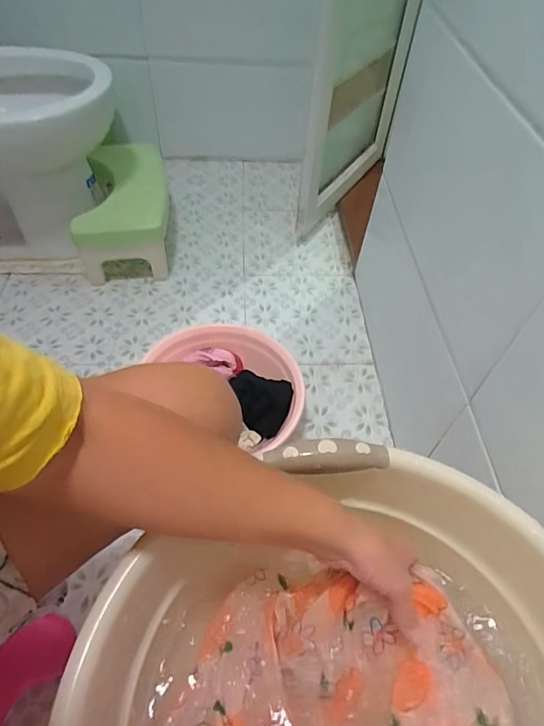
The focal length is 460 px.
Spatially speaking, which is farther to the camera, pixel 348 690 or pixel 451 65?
pixel 451 65

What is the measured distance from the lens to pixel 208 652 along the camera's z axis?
0.42 m

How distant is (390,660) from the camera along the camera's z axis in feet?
1.33

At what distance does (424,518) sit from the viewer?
1.440 ft

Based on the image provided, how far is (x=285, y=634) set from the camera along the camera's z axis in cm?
42.4

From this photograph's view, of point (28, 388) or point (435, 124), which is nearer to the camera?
point (28, 388)

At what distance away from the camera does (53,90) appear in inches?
47.55

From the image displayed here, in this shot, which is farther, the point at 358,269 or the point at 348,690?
the point at 358,269

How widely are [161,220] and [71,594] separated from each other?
0.80m

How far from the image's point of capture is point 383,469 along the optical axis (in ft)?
1.41

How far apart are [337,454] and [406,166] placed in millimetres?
896

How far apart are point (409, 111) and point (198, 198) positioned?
29.08 inches

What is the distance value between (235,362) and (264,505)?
65.1 centimetres

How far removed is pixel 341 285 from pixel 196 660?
3.199 ft

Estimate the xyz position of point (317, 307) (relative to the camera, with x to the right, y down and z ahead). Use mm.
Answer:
(115, -141, 1160)

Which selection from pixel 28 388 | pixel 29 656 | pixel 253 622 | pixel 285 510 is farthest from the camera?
pixel 29 656

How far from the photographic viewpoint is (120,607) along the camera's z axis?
347 mm

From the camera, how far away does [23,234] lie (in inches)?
50.01

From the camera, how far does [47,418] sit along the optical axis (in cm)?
25.9

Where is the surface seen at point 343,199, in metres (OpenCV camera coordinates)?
(0.231, -0.528, 1.468)

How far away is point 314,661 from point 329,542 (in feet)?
0.48

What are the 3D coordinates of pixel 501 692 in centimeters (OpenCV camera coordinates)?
(20.2, 29.0, 40.2)

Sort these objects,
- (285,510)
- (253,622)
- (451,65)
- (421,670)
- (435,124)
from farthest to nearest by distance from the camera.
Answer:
(435,124)
(451,65)
(253,622)
(421,670)
(285,510)
